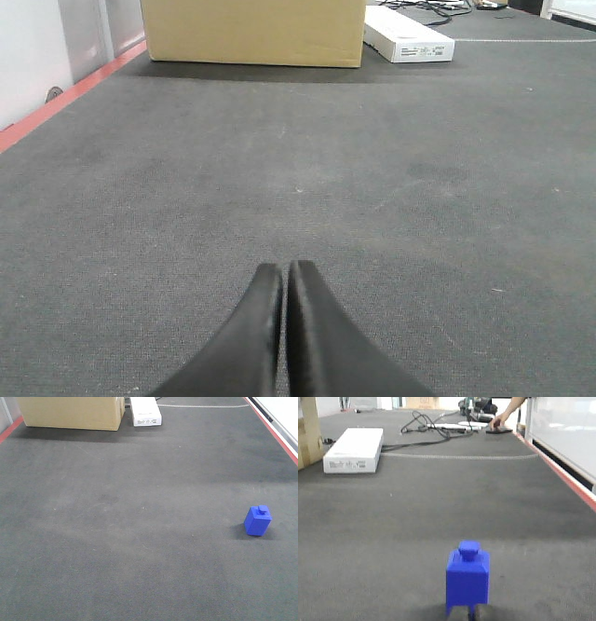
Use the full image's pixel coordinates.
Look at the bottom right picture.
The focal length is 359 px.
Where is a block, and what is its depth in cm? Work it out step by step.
Location: (468, 576)
Opposite edges: (446, 577), (489, 577)
Size in pixels = 489 - 446 = 43 px
True size ≈ 4.6 cm
Distance from the camera = focal length × true size / size in pixels = 359 × 4.6 / 43 = 38.4 cm
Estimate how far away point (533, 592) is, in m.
0.486
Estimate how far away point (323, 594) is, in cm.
46.7
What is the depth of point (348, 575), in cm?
51.1
